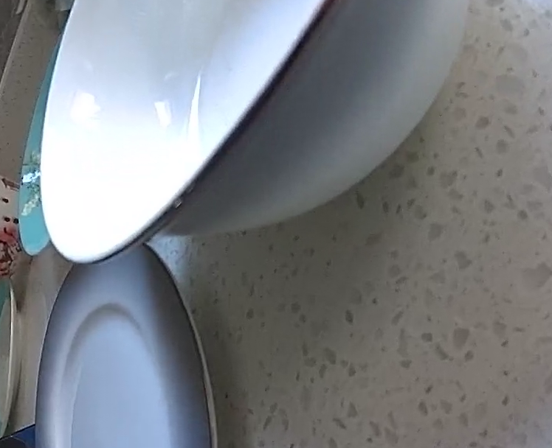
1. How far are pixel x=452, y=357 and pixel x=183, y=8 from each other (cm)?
14.7cm
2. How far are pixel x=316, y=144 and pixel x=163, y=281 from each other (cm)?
10.7cm
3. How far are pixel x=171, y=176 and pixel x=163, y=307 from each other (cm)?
4.8cm
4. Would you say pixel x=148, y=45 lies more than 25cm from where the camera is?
No
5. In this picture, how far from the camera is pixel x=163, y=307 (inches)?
Depth: 6.1in.
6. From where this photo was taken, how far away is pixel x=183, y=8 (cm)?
Close to 15.9cm.
